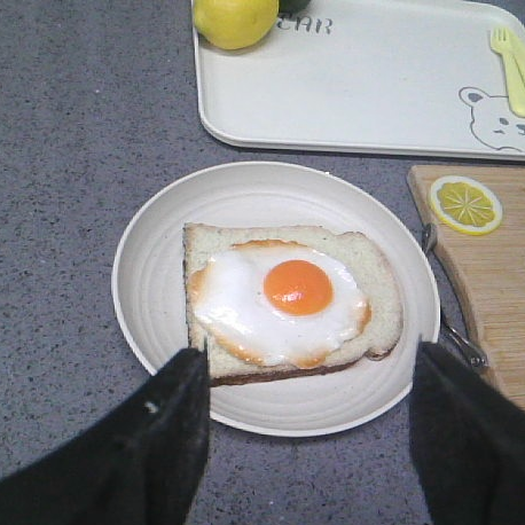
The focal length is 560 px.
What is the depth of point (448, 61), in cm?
59.0
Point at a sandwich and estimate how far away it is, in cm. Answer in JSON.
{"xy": [290, 300], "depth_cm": 33.0}
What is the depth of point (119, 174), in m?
0.40
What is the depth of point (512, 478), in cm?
7.5
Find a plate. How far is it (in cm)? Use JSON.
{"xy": [158, 285], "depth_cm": 34.3}
